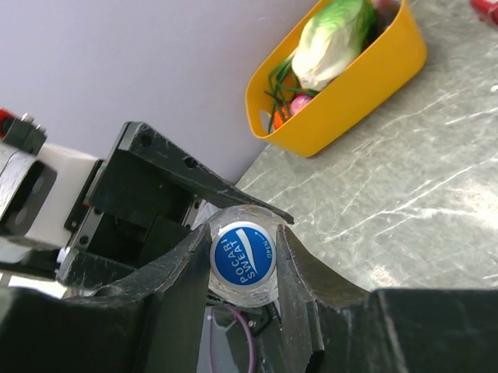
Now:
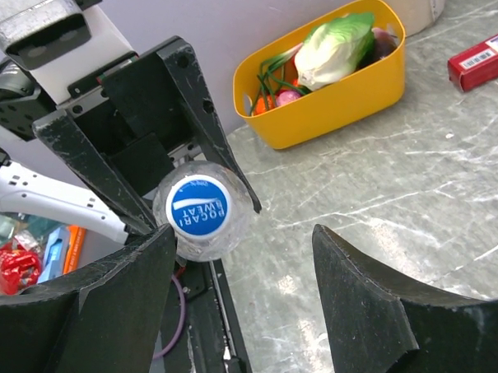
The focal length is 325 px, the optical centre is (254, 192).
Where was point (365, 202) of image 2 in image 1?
[411, 192]
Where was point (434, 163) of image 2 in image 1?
[483, 126]
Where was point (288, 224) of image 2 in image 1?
[335, 235]
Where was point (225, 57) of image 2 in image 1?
[233, 81]
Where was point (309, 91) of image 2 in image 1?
[317, 92]
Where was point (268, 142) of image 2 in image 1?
[297, 153]
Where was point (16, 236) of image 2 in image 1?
hidden
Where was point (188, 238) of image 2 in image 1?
moved
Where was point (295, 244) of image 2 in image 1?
[347, 255]
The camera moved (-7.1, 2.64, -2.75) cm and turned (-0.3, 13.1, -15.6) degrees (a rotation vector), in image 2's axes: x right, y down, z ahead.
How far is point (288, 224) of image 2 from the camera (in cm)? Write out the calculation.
In image 1: (335, 235)
Lens distortion: small
Corrected for the turn = (335, 235) rotated by (0.3, -13.1, 15.6) degrees = (246, 242)
Disparity in x = 246 - 288 = -42 px
Pixels from centre = 246 - 254 = -8 px
Depth = (focal length × move right - pixels from centre × move ahead) / disparity = (325 × (-7.1) - (-8) × (-2.75)) / (-42) = (-2307.5 - 22) / (-42) = -2329.5 / (-42) = 55.5 cm
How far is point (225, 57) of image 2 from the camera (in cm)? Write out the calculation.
In image 1: (233, 81)
Lens distortion: small
Corrected for the turn = (233, 81) rotated by (0.3, -13.1, 15.6) degrees = (189, 64)
Disparity in x = 189 - 225 = -36 px
Pixels from centre = 189 - 254 = -65 px
Depth = (focal length × move right - pixels from centre × move ahead) / disparity = (325 × (-7.1) - (-65) × (-2.75)) / (-36) = (-2307.5 - 178.75) / (-36) = -2486.25 / (-36) = 69.1 cm
